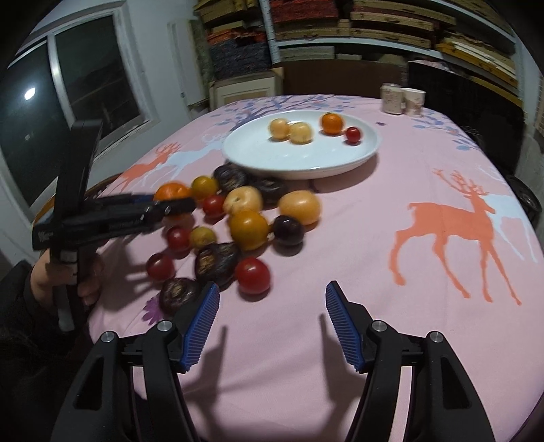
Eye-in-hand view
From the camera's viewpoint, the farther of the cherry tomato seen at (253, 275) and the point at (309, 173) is the point at (309, 173).
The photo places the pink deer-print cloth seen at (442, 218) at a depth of 18.6 centimetres.
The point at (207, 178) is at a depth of 25.8 centimetres.
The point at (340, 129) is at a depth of 33.5 centimetres.
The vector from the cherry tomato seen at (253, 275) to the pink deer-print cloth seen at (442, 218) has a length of 22.1 centimetres.
